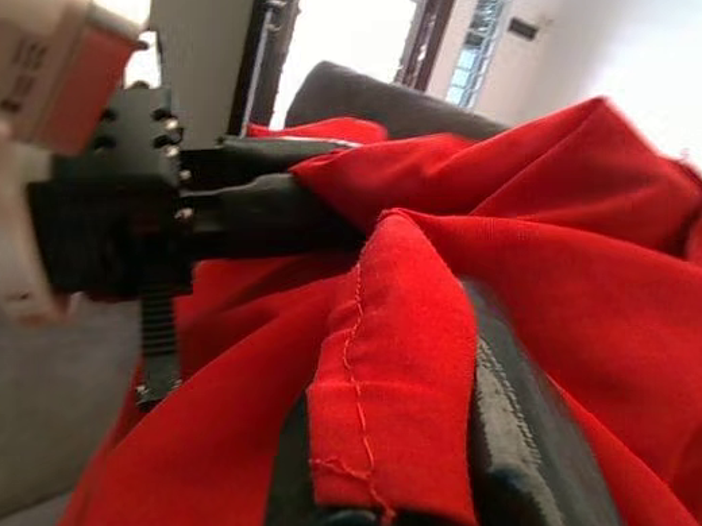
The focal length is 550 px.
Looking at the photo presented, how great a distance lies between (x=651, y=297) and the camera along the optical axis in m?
0.10

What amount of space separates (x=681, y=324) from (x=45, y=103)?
0.408 ft

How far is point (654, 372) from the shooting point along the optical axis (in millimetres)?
92

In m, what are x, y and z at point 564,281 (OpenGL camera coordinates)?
(0.040, -0.003, -0.101)

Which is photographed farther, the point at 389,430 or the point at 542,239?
the point at 542,239

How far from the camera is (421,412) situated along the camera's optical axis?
57 millimetres

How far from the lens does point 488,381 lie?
62mm

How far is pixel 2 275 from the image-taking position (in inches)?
5.14

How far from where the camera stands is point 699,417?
91mm

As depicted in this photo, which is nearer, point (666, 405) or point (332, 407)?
point (332, 407)

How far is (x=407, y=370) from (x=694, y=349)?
2.48 inches

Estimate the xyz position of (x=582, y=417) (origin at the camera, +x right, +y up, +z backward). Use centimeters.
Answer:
(3.3, -2.2, -7.7)

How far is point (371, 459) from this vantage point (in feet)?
0.18

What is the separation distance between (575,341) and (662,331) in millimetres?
16

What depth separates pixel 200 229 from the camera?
0.15 m

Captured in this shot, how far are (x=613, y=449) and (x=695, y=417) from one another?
0.02 metres

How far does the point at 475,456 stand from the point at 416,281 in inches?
0.90

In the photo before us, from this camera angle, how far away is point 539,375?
0.06m

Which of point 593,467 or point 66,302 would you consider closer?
point 593,467

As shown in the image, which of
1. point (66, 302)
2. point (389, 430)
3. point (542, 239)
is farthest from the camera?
point (66, 302)

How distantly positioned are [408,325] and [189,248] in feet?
0.35

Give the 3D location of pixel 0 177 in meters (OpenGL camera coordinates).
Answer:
(-0.072, 0.018, -0.113)

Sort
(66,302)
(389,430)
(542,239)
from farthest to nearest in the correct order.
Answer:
(66,302)
(542,239)
(389,430)
